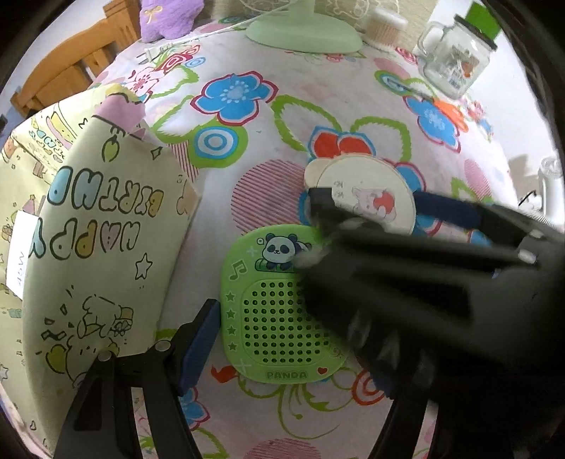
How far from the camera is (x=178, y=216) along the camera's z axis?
10.4cm

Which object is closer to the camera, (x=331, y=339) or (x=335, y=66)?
(x=331, y=339)

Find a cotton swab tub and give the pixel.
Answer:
(384, 25)

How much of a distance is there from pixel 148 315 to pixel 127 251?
4.5 cm

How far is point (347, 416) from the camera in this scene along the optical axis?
10.9 cm

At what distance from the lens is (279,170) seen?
0.14 meters

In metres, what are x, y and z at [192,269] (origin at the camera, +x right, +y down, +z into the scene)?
(-0.056, 0.014, 0.124)

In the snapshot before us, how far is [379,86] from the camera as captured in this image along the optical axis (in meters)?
0.18

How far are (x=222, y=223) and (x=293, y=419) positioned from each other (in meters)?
0.14

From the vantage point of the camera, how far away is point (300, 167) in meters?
0.14

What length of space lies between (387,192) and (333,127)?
7.1 cm

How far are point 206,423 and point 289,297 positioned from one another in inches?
4.20

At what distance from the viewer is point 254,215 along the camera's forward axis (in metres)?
0.14

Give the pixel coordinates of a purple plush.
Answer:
[169, 17]

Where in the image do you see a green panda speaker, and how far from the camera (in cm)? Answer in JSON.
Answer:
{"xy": [278, 311], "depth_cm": 11.1}

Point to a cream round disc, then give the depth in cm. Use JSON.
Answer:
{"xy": [367, 194], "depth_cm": 13.4}

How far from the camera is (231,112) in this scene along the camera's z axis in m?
0.15

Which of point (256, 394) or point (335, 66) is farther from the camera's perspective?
point (335, 66)

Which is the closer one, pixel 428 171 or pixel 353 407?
pixel 353 407

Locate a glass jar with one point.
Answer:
(455, 59)

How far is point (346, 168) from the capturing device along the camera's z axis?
0.451 feet

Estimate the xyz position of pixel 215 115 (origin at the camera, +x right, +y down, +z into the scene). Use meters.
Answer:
(-0.058, -0.111, 0.152)
